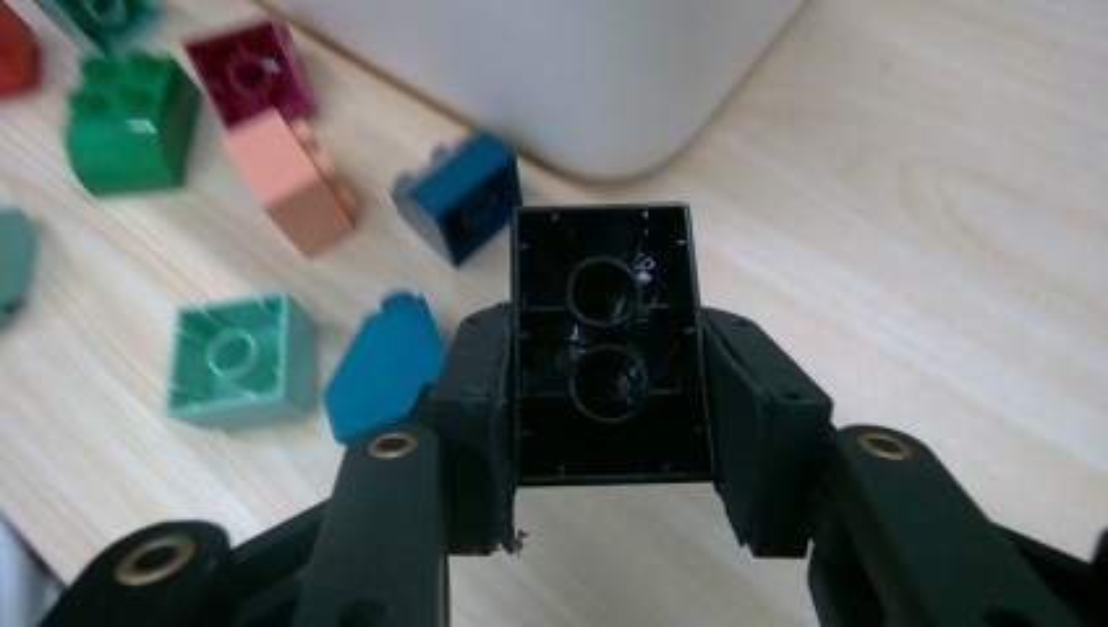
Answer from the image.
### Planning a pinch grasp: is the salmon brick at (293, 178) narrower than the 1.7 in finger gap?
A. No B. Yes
B

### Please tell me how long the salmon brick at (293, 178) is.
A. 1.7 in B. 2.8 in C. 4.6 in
A

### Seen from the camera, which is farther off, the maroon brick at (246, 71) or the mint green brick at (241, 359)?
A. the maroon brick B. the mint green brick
A

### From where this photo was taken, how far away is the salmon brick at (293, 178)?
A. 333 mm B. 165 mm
B

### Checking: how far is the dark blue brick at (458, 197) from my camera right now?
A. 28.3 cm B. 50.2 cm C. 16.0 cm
C

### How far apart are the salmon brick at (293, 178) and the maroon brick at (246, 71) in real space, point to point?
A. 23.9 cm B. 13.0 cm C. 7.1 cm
C

